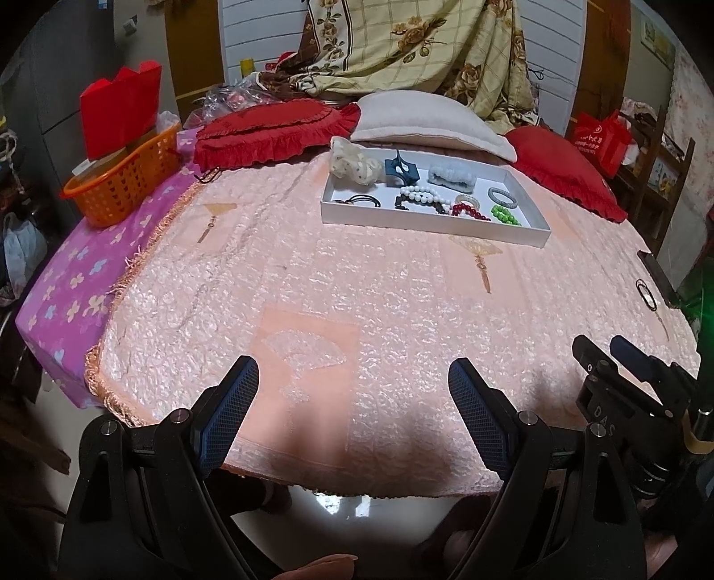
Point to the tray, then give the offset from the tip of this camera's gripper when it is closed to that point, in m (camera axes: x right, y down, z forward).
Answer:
(429, 225), offset (0.100, -0.122, 0.215)

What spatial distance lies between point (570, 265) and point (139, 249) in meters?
0.666

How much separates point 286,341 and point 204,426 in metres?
0.179

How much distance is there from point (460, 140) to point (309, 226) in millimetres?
400

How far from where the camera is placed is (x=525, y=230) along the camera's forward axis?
32.8 centimetres

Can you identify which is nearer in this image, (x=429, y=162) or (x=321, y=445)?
(x=321, y=445)

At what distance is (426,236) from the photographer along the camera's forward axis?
1.137 feet

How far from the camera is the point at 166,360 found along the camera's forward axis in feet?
0.732

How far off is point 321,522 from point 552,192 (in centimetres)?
93.5

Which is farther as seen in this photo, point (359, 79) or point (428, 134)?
point (359, 79)

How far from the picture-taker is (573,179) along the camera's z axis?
454mm

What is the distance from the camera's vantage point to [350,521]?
484 mm

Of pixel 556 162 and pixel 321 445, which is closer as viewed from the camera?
pixel 321 445

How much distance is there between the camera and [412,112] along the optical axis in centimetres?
50.5

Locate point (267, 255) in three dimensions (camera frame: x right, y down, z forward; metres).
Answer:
(-0.104, -0.044, 0.319)

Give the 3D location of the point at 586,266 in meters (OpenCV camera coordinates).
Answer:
(0.369, -0.041, 0.320)

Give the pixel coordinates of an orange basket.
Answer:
(121,183)

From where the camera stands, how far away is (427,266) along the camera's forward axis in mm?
309

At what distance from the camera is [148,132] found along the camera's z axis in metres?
0.401
